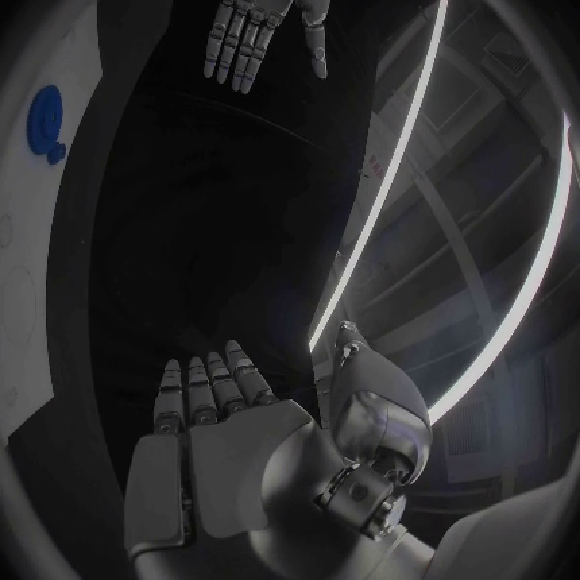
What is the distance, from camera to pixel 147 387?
63.6 cm

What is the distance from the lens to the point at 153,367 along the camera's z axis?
68.0cm

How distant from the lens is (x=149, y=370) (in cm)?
66.2

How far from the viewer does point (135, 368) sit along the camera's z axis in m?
0.608

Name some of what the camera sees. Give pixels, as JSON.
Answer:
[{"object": "knob", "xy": [49, 122]}]

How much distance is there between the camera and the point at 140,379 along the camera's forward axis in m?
0.620
